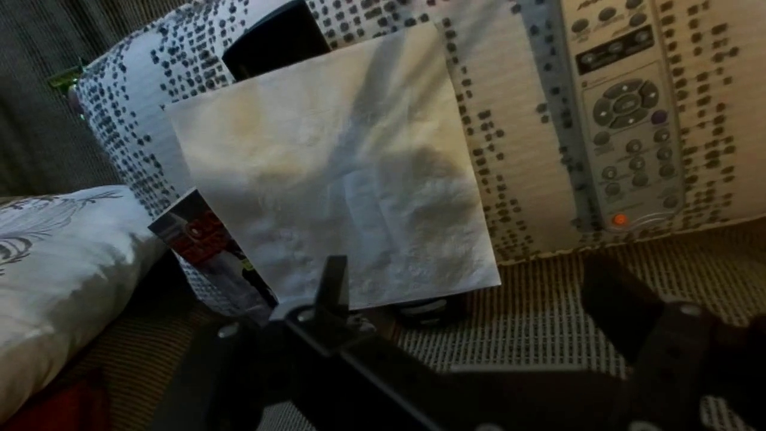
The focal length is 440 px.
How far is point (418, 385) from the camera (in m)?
0.082
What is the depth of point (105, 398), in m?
0.416
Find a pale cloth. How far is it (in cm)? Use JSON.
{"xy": [334, 167], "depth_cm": 26.3}
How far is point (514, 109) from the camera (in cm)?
24.2
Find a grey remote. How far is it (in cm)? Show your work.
Position in the image: (635, 137)
Opposite edges: (580, 120), (675, 104)
Size in pixels = sqrt((675 - 580)^2 + (120 - 104)^2) = 96 px
True size ≈ 4.6 cm
Distance from the camera = focal length * true size / size in pixels = 440 * 4.6 / 96 = 21.1 cm
